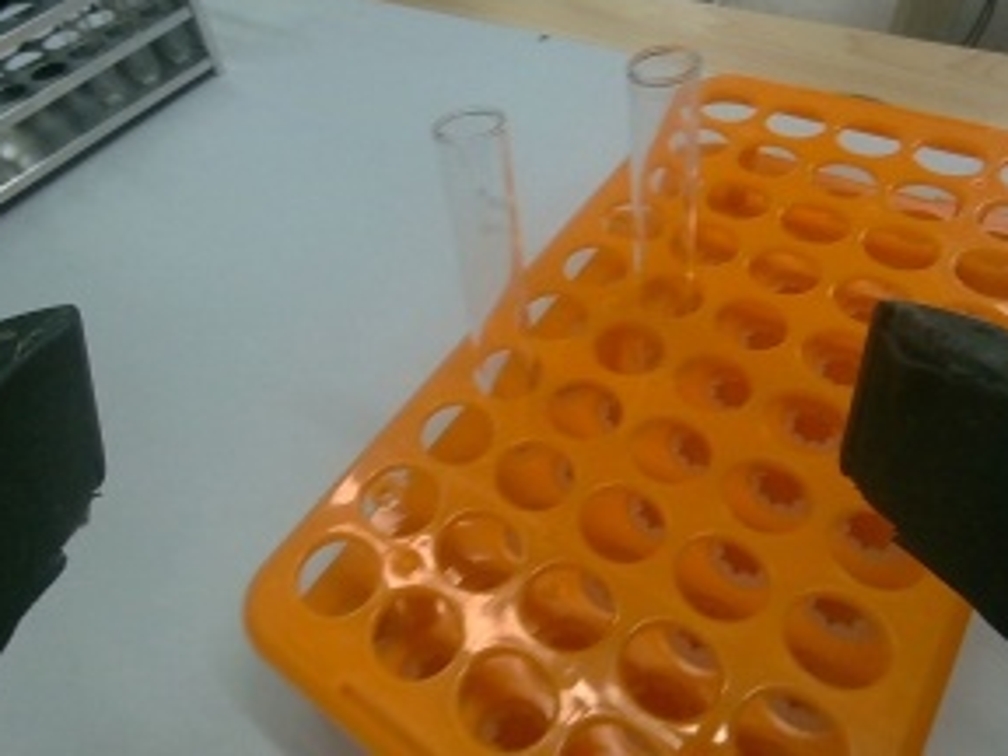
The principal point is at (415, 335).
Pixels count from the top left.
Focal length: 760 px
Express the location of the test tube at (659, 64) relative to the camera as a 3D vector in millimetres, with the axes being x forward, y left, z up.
(163, -53, 58)
